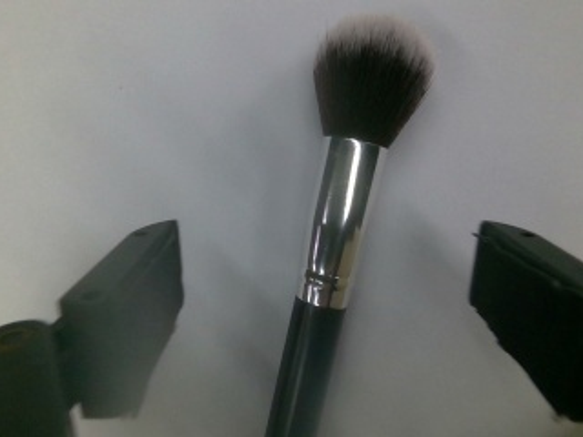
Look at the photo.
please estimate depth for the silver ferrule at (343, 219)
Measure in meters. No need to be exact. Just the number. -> 0.12
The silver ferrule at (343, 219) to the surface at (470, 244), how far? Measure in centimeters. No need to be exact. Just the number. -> 5
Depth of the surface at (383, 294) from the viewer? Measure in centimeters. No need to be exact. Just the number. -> 13
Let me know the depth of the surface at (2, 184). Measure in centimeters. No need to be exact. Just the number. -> 14
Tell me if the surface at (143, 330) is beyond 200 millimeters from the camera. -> No
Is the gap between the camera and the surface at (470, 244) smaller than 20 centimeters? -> Yes
